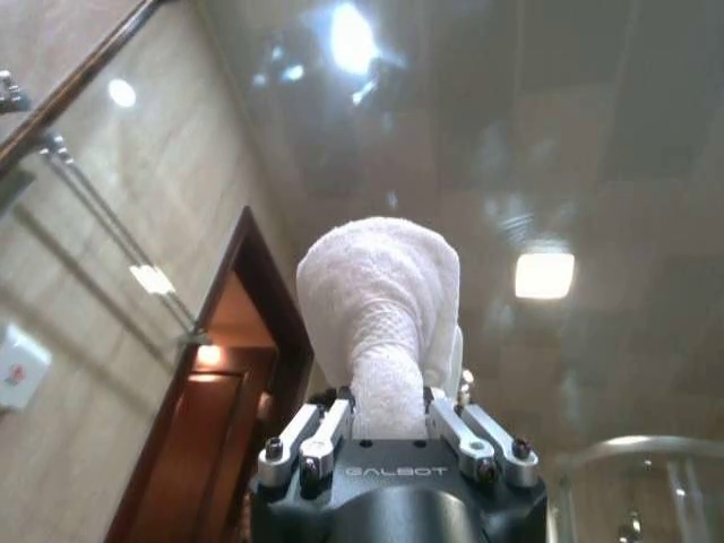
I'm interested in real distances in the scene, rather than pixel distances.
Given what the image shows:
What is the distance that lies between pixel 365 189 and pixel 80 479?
116.9 cm

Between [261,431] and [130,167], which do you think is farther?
[261,431]

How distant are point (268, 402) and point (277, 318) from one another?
309 millimetres

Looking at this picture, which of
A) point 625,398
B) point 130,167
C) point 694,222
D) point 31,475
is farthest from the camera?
point 625,398

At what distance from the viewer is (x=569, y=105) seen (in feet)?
4.002

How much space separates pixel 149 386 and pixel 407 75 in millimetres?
1090

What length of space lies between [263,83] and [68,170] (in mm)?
739

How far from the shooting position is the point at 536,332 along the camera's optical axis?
1879mm

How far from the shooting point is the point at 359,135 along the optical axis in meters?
1.435

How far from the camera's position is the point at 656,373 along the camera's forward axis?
1890mm

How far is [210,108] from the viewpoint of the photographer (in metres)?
1.310

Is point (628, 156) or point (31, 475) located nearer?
point (31, 475)

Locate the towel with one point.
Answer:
[385,328]

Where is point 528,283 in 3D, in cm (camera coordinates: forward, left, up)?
(170.2, -75.5, -2.1)

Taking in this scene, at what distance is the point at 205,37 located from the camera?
1298 mm

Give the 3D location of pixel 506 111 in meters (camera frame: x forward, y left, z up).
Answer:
(1.269, -0.485, 0.430)

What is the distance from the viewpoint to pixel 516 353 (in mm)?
2004

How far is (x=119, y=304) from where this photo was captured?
3.127 feet
